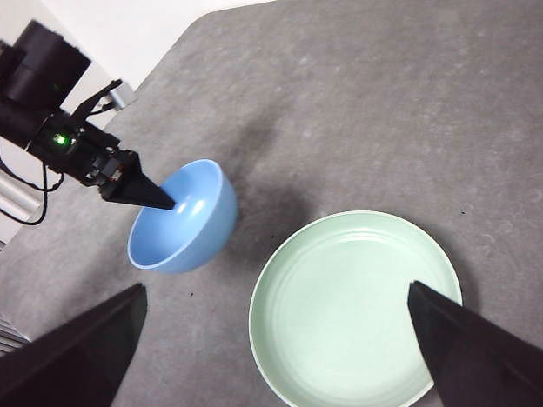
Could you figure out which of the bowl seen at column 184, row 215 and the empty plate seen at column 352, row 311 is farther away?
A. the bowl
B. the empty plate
A
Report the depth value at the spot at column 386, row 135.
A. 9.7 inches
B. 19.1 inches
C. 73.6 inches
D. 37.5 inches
B
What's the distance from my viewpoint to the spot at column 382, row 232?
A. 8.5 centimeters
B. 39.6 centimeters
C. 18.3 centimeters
B
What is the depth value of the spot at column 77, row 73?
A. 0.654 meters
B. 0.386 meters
B
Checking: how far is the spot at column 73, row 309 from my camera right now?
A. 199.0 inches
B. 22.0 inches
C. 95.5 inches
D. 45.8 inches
B
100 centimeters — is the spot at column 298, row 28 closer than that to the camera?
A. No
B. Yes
B
